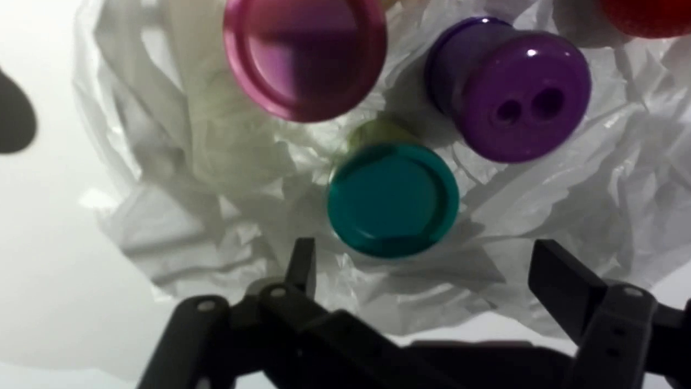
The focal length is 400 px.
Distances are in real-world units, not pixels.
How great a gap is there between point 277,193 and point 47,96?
114mm

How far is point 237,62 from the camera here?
0.415 ft

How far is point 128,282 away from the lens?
9.78 inches

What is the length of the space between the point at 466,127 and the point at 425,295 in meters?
0.11

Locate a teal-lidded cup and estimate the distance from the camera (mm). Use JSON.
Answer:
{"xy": [393, 201], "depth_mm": 165}

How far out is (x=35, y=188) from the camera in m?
0.21

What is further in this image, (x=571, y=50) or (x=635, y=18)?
(x=635, y=18)

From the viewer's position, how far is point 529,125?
0.14 metres

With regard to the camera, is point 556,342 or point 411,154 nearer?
point 411,154

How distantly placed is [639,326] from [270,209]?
0.15 meters

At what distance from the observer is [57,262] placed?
0.24 meters

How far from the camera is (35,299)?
254mm

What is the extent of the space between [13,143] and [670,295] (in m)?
0.39

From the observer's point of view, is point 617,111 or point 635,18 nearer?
point 635,18

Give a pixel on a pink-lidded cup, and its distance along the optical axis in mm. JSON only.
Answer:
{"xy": [305, 58], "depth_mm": 125}

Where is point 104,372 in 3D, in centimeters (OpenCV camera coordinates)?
(-17.5, 13.0, 29.3)

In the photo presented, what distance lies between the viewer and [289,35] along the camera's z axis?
0.403ft

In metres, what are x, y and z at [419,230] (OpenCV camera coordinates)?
(0.032, 0.015, 0.172)

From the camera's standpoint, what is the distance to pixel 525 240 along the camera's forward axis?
213 mm
